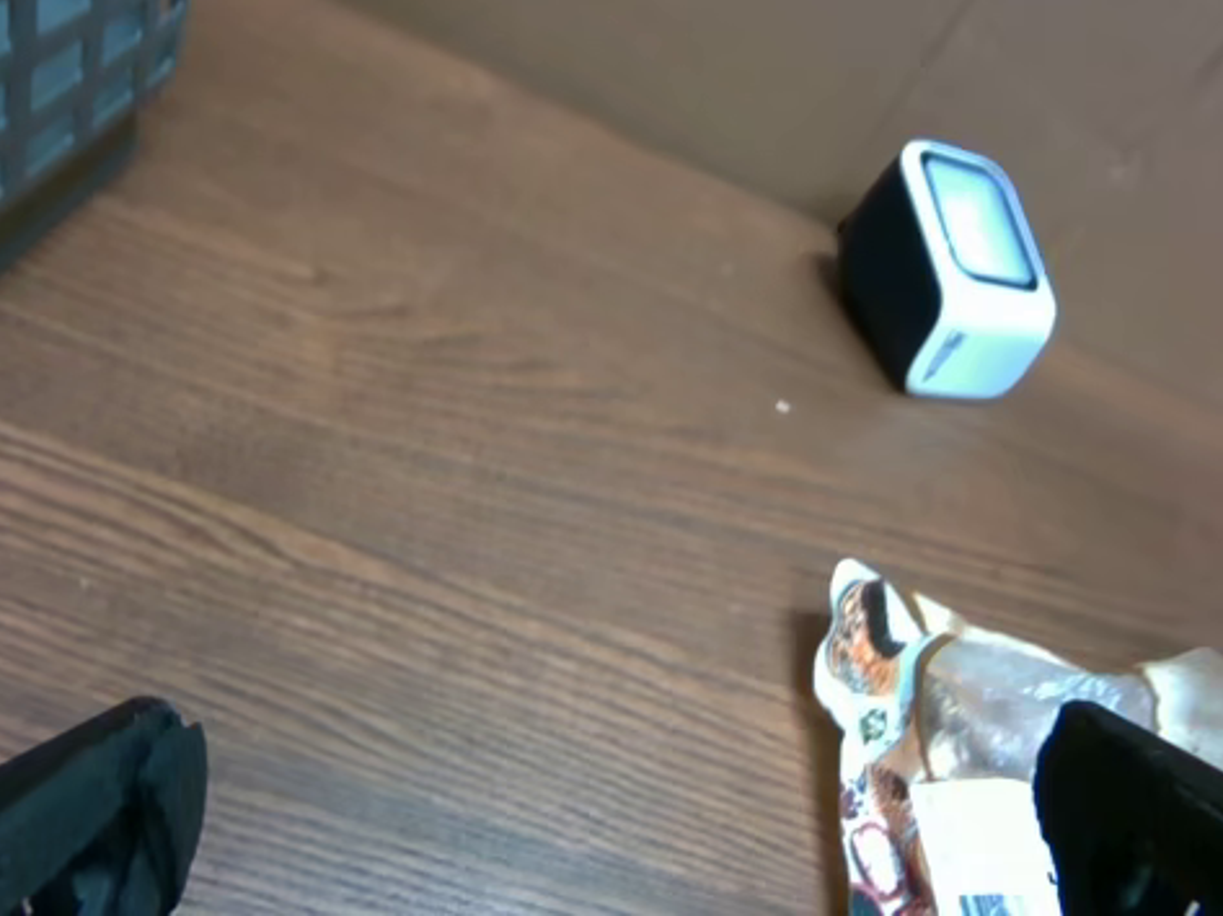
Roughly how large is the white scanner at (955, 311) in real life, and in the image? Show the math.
Real size: about 14.1 cm
Opposite edges: (894, 161), (990, 396)
Size in the image = sqrt((990 - 894)^2 + (396 - 161)^2) = 254 px
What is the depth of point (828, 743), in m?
0.28
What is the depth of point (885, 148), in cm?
53.1
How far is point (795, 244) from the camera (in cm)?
53.1
